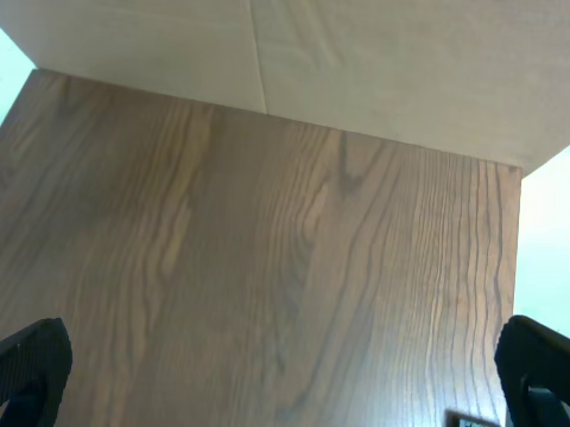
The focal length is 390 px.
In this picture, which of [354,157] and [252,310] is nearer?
[252,310]

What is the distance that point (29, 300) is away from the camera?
20.60 inches

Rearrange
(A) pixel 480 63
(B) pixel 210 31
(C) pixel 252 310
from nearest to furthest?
(A) pixel 480 63 → (B) pixel 210 31 → (C) pixel 252 310

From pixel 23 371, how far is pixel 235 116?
0.556 m

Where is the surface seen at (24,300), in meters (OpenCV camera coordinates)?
(-0.356, 0.119, 0.523)

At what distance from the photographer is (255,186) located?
1.859 ft

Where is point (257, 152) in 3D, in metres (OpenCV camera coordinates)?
(-0.042, -0.093, 0.585)

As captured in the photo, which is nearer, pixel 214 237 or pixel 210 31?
pixel 210 31

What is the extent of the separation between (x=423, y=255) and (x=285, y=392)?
0.832 ft

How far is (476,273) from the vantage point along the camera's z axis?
0.514 metres

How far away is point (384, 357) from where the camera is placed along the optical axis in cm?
48.4

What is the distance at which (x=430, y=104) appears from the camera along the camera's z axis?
0.482 meters

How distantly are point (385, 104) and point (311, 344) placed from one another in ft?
1.070

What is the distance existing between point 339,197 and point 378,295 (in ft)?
0.484

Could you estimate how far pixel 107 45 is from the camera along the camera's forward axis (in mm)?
543

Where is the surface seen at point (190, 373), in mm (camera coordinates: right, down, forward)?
(-119, 202, 486)

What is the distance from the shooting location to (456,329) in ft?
1.615

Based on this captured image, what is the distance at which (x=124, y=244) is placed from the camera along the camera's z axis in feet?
1.785

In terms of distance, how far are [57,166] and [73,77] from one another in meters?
0.165

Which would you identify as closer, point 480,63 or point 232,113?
point 480,63

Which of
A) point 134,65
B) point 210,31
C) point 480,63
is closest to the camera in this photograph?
point 480,63

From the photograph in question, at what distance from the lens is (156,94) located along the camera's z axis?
627 mm

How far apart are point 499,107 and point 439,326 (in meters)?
0.280
